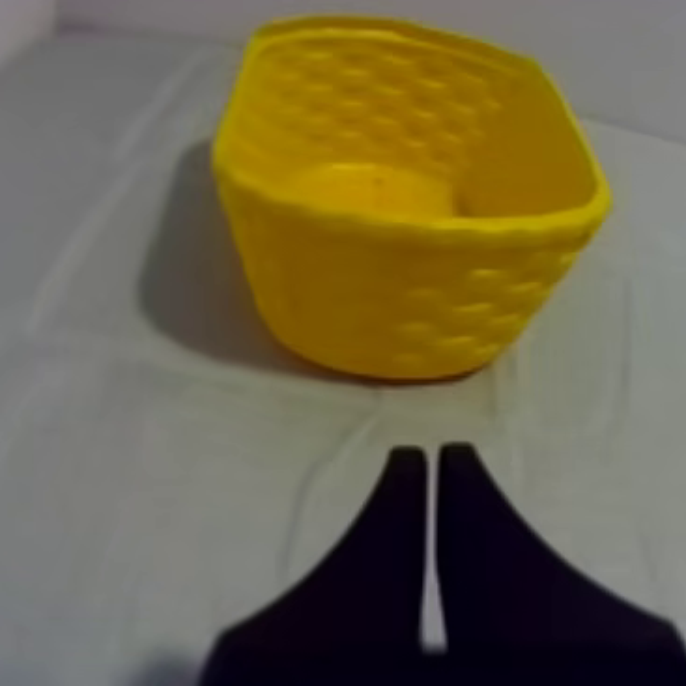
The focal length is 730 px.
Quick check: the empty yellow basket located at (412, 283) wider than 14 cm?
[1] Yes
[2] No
1

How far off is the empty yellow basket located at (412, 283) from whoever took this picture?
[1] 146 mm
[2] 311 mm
2

